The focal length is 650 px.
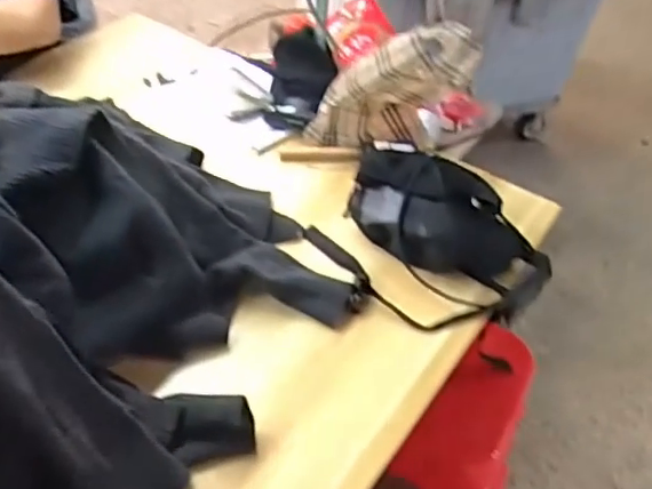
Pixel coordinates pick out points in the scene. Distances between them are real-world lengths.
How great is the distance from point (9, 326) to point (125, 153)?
0.30 m

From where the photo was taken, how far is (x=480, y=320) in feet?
2.90

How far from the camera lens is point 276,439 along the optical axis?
28.92 inches

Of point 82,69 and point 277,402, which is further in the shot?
point 82,69

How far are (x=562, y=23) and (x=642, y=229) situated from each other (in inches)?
27.81

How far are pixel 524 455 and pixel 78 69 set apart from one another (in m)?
1.25

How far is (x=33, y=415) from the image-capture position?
1.800ft

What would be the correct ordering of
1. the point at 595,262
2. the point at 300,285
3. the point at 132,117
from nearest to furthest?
the point at 300,285 < the point at 132,117 < the point at 595,262

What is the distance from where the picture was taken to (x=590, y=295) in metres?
2.17

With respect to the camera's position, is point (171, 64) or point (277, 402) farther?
point (171, 64)

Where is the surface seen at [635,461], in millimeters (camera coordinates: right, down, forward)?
(678, 475, 1434)

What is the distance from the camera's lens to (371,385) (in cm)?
79.3

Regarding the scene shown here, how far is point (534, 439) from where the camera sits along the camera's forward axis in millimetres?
1496

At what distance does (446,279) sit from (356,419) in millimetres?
262

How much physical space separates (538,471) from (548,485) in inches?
1.38

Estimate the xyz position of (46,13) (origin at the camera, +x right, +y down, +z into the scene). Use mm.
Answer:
(-483, -400, 1130)

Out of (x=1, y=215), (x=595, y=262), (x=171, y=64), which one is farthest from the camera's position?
(x=595, y=262)

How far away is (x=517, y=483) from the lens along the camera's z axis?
1.40 meters

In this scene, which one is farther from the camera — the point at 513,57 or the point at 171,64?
the point at 513,57

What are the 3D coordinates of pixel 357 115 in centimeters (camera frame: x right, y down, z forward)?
(5.5, -22.3, 113.4)

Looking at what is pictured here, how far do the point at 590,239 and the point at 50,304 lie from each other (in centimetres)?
196.8

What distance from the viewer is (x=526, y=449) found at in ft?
4.92

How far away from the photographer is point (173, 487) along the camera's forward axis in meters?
0.66
